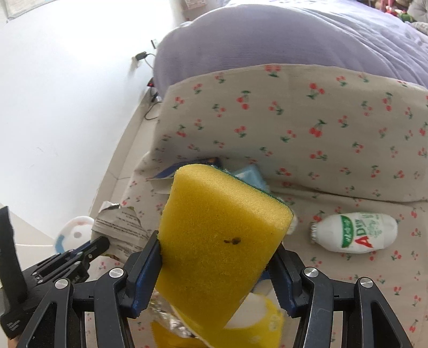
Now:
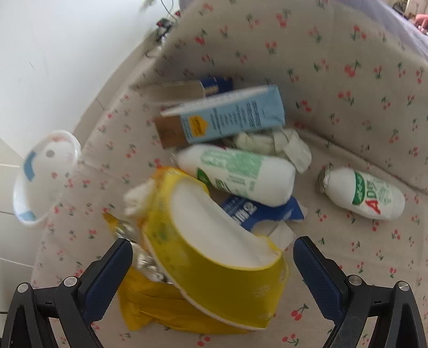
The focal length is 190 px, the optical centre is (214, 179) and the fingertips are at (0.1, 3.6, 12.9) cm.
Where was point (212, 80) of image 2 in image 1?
[202, 161]
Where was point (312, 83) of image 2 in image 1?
[284, 154]
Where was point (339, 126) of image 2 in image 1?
[320, 179]
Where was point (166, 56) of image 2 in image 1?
[158, 148]
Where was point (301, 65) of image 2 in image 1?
[271, 141]
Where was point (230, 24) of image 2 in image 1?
[201, 117]
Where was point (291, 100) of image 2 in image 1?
[271, 170]
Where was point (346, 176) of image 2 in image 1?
[331, 224]
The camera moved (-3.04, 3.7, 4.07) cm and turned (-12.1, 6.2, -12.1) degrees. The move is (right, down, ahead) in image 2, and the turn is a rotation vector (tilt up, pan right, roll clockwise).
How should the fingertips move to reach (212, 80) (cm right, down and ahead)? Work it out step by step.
Same point in image 1: (202, 161)
Lens distortion: too large to triangulate
Depth ≈ 19.1 cm
Right of the camera ≈ -0.3 cm
Down from the camera ≈ -11.0 cm
From the fingertips = (right, down, depth) − fingertips = (-0.3, -11.0, 19.1) − (0.1, 3.6, 12.9) = (-0.4, -14.6, 6.2) cm
Between the fingers? no
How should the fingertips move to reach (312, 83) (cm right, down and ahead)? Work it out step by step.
Same point in image 1: (284, 154)
Lens distortion: too large to triangulate
Depth ≈ 14.4 cm
Right of the camera ≈ 9.1 cm
Down from the camera ≈ -9.0 cm
From the fingertips = (right, down, depth) − fingertips = (9.1, -9.0, 14.4) − (0.1, 3.6, 12.9) = (9.0, -12.6, 1.5) cm
Between the fingers? no
